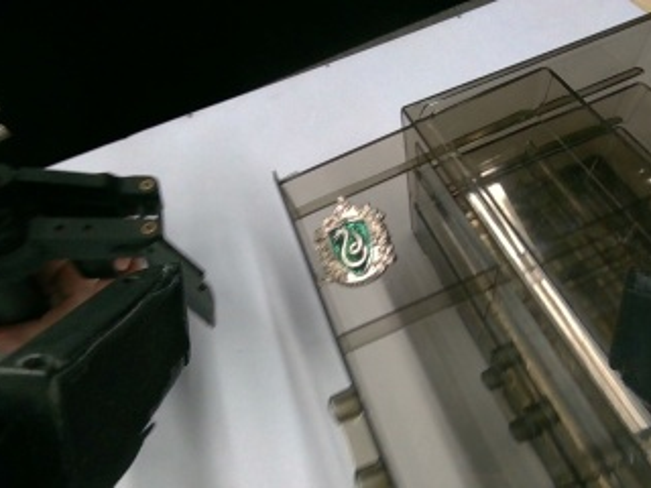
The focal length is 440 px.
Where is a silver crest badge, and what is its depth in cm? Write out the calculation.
Pixel: (352, 236)
Endpoints: (340, 200), (366, 284)
Span in pixels = √((366 - 340)² + (284 - 200)²) = 88 px
Physical span ≈ 3.8 cm
Depth = focal length · physical span / span in pixels = 440 · 3.8 / 88 = 19.0 cm
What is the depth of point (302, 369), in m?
0.252
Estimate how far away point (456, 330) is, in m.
0.250
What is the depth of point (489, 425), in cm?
22.1
